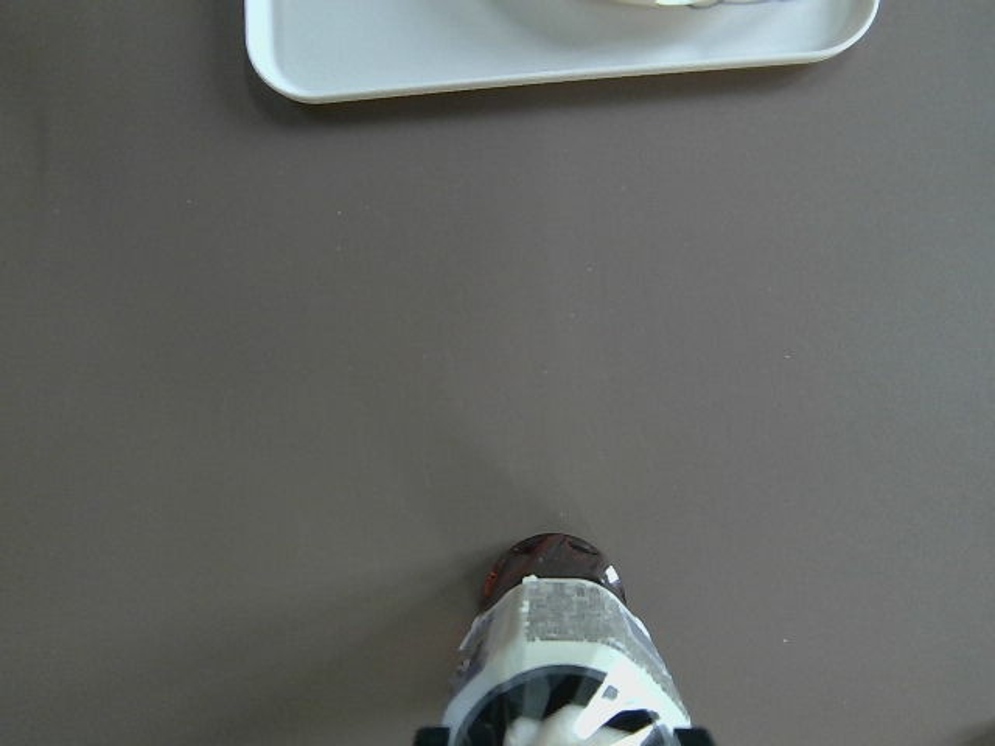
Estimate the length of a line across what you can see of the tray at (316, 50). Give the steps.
True size ≈ 28.9 cm
Opposite edges: (247, 51), (841, 51)
Size in pixels = 841 - 247 = 594 px
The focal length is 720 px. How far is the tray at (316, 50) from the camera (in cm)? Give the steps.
Distance = focal length · true size / size in pixels = 720 · 28.9 / 594 = 35.0 cm
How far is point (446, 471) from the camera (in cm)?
34.5
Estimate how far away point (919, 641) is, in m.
0.328
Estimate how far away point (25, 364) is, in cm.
36.0
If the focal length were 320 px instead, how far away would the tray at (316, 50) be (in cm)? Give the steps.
Distance = focal length · true size / size in pixels = 320 · 28.9 / 594 = 15.6 cm
